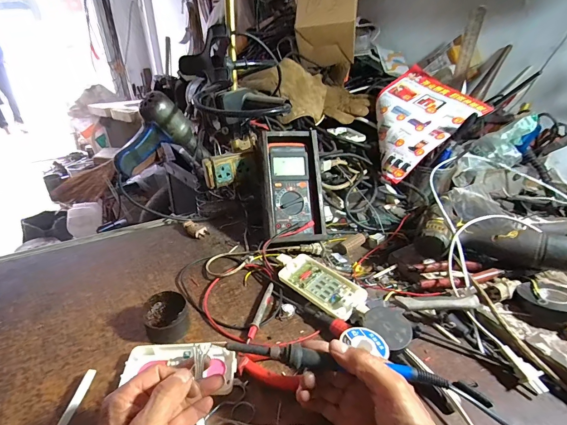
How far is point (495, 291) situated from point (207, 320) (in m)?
0.39

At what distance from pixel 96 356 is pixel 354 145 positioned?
65.5 cm

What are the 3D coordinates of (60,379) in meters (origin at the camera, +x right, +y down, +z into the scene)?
(-0.259, 0.193, 0.346)

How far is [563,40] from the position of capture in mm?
835

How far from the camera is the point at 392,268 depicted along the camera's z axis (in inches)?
21.68

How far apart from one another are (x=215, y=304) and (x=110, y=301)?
15.7 cm

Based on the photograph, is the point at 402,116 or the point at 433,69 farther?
the point at 433,69

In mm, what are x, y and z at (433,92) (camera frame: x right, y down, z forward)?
(344, -277, 811)

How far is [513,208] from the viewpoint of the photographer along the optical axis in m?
0.70

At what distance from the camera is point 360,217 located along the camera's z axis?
2.339ft

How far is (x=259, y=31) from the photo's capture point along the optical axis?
1.26 meters

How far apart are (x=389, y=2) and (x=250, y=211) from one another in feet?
3.15

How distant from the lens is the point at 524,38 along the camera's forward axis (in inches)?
34.78

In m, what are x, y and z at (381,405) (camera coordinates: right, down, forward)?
(0.081, 0.161, 0.270)

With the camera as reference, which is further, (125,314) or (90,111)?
(90,111)

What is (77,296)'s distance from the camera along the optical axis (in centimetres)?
46.1

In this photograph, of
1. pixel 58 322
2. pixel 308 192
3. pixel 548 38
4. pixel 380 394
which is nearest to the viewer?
pixel 380 394

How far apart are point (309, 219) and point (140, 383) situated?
40.2 cm

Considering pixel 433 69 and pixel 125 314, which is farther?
pixel 433 69

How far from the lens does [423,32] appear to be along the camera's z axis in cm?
114.6

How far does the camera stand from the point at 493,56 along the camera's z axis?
38.05 inches

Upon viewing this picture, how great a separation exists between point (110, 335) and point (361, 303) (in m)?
0.34

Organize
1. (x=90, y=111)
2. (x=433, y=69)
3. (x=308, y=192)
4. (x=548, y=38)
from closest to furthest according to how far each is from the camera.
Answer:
(x=308, y=192) < (x=548, y=38) < (x=433, y=69) < (x=90, y=111)
